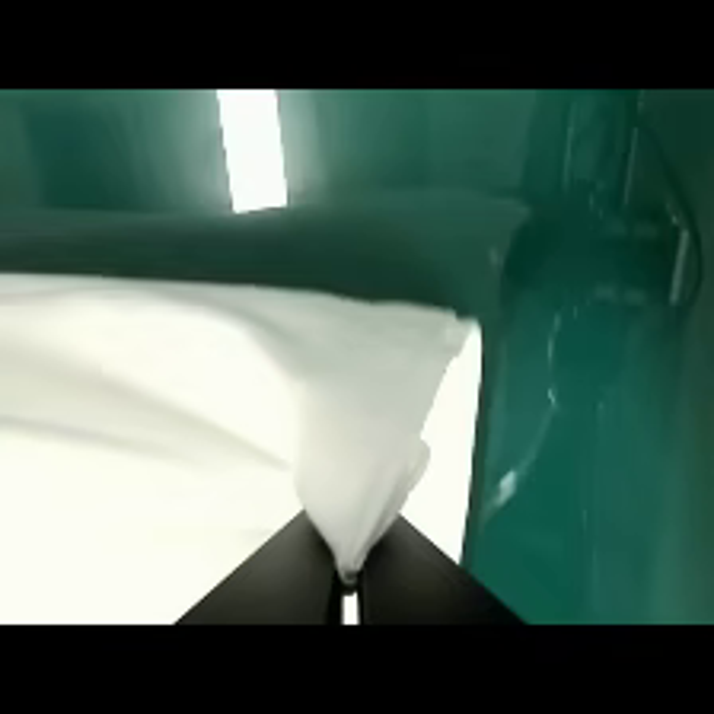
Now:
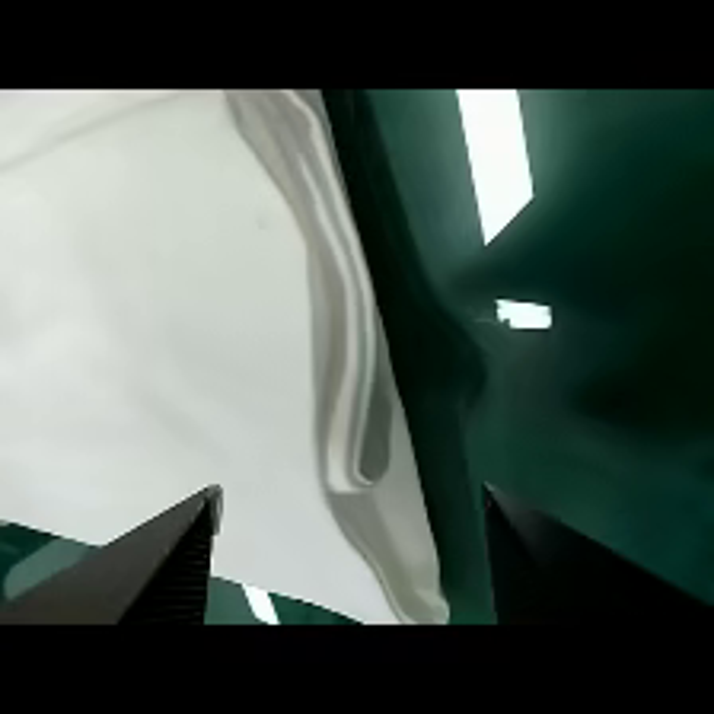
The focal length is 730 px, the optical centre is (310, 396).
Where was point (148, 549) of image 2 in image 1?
on the gripper
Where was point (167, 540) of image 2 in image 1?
on the gripper
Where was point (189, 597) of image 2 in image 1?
on the gripper
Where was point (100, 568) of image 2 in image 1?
on the gripper
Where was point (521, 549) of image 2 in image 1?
on the gripper
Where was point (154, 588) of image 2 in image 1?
on the gripper
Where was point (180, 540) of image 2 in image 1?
on the gripper
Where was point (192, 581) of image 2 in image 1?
on the gripper
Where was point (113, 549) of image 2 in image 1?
on the gripper
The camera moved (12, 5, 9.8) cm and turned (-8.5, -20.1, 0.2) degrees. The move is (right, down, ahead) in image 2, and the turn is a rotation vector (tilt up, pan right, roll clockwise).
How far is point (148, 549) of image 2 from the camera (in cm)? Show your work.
Same point in image 1: it moves with the camera, so can't triangulate
Depth by eye ≈ 12.9 cm
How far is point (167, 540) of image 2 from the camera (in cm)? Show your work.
Same point in image 1: it moves with the camera, so can't triangulate
Depth by eye ≈ 13.4 cm
